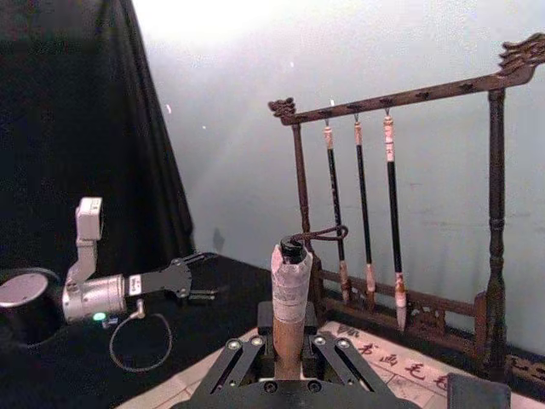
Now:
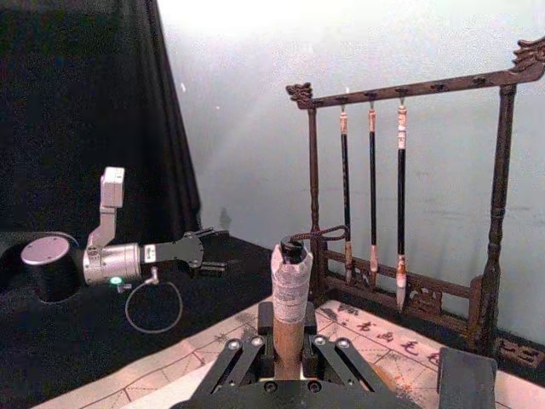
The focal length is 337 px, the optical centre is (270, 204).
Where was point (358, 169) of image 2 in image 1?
[348, 183]
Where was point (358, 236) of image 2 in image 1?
[352, 254]
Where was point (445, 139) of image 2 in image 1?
[436, 148]
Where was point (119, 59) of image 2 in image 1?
[103, 84]
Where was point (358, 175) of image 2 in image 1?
[349, 190]
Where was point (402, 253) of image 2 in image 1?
[399, 271]
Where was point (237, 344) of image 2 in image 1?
on the gripper
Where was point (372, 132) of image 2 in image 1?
[359, 145]
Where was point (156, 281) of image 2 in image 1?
[142, 315]
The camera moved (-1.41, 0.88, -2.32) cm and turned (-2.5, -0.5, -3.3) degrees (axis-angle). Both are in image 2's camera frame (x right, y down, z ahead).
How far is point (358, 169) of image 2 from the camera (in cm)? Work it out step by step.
In image 1: (348, 183)
Lens distortion: small
Corrected for the turn = (348, 183) rotated by (2.5, 0.5, 3.3) degrees = (353, 173)
Shift in x = 353 − 358 = -5 px, too small to triangulate
Depth ≈ 61.5 cm
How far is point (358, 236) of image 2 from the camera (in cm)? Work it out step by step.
In image 1: (352, 254)
Lens distortion: small
Corrected for the turn = (352, 254) rotated by (2.5, 0.5, 3.3) degrees = (352, 244)
Shift in y = 244 − 236 = 8 px, too small to triangulate
Depth ≈ 65.1 cm
